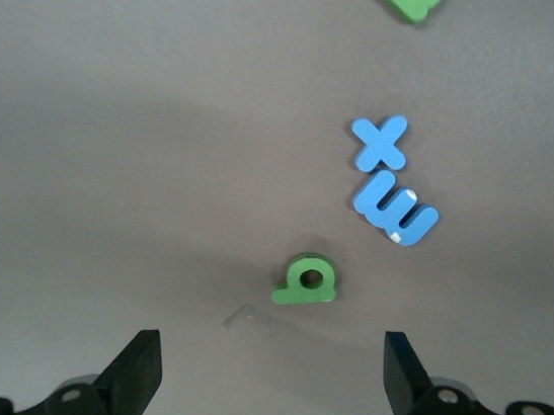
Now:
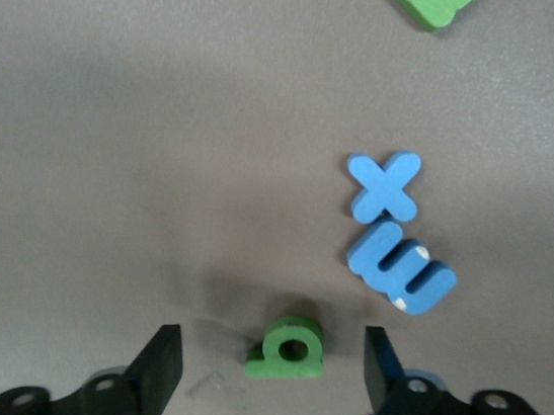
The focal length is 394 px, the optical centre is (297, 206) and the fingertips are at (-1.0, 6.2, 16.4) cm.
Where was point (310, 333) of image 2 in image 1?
[324, 263]
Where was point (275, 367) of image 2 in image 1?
[297, 294]
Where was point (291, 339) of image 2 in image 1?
[309, 269]
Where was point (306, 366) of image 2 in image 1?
[322, 292]
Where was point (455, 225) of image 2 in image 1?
[436, 172]
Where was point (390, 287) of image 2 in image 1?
[387, 224]
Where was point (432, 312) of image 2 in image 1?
[421, 242]
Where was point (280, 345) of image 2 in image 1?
[300, 275]
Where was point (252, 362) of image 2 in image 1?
[278, 291]
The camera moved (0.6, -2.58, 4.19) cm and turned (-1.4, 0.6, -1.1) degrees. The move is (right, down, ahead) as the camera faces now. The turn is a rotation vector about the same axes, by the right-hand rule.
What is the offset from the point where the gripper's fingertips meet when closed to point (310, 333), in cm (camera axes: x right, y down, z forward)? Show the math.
In image 1: (324, 263)
Lens distortion: small
With the camera's turn undone = (324, 263) rotated by (1.4, -0.6, 1.1) degrees = (319, 254)
Disparity in y = 254 - 333 = -79 px
Pixels from centre = 254 - 206 = 48 px
Depth = (focal length · move down - pixels from centre · move ahead) / disparity = (394 · (-2.58) - 48 · 4.19) / (-79) = (-1016.52 - 201.12) / (-79) = -1217.64 / (-79) = 15.4 cm
Right of the camera = (x - centre x) · depth / focal length = (310 - 297) · 15.4 / 394 = 0.5 cm
Down from the camera = (y - centre y) · depth / focal length = (333 - 206) · 15.4 / 394 = 5.0 cm
Offset = (right, down, depth) - fingertips = (0.5, 5.0, 15.4) - (-1.0, 6.2, 16.4) = (1.5, -1.2, -1.0) cm
If I closed now, would that point be between the fingertips? maybe
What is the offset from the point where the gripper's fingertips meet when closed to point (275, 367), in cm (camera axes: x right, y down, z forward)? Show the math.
In image 1: (297, 294)
Lens distortion: small
With the camera's turn undone = (297, 294) rotated by (1.4, -0.6, 1.1) degrees = (291, 284)
Disparity in y = 284 - 367 = -83 px
Pixels from centre = 284 - 206 = 78 px
Depth = (focal length · move down - pixels from centre · move ahead) / disparity = (394 · (-2.58) - 78 · 4.19) / (-83) = (-1016.52 - 326.82) / (-83) = -1343.34 / (-83) = 16.2 cm
Right of the camera = (x - centre x) · depth / focal length = (275 - 297) · 16.2 / 394 = -0.9 cm
Down from the camera = (y - centre y) · depth / focal length = (367 - 206) · 16.2 / 394 = 6.6 cm
Offset = (right, down, depth) - fingertips = (-0.9, 6.6, 16.2) - (-1.0, 6.2, 16.4) = (0.1, 0.4, -0.2) cm
If I closed now, would that point be between the fingertips? yes
